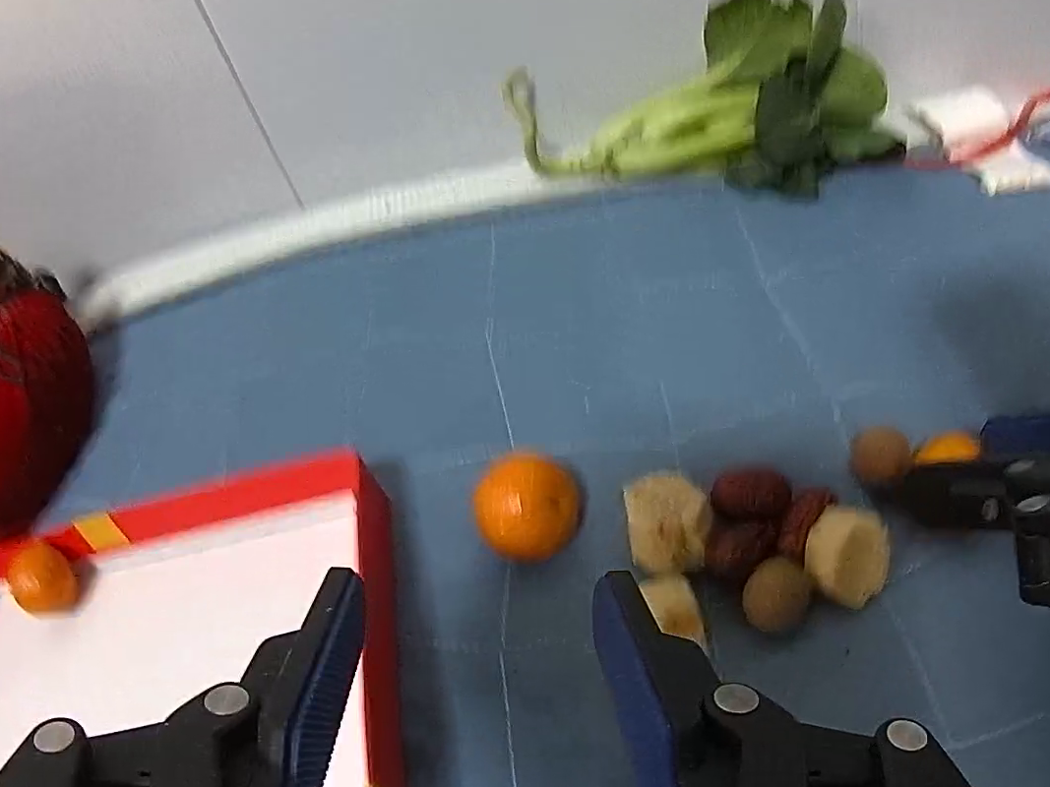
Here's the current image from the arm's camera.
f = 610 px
Hey, how wide's the tangerine @ (525, 505)? No need to be exact. Don't use digits.
thirty-six millimetres

Do you think the red tray @ (376, 539) or the blue quilt @ (656, 342) is closer to the camera?
the red tray

Of the two, the small orange @ (41, 578) and the tangerine @ (525, 505), which one is farther back?
the small orange

